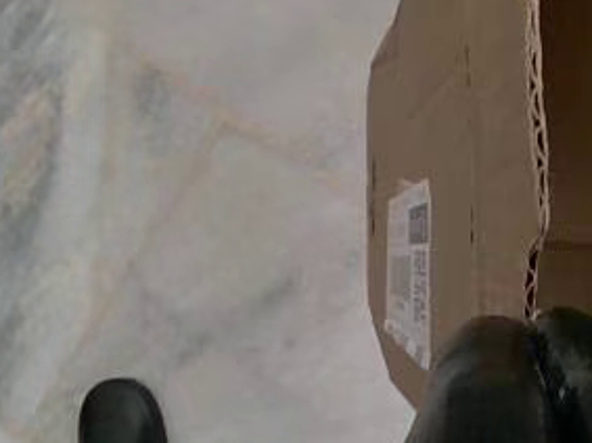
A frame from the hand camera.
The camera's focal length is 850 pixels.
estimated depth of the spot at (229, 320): 70 centimeters
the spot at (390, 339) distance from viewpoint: 21 centimeters
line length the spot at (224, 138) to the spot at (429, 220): 58 centimeters
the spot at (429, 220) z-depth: 15 centimeters
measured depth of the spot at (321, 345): 67 centimeters
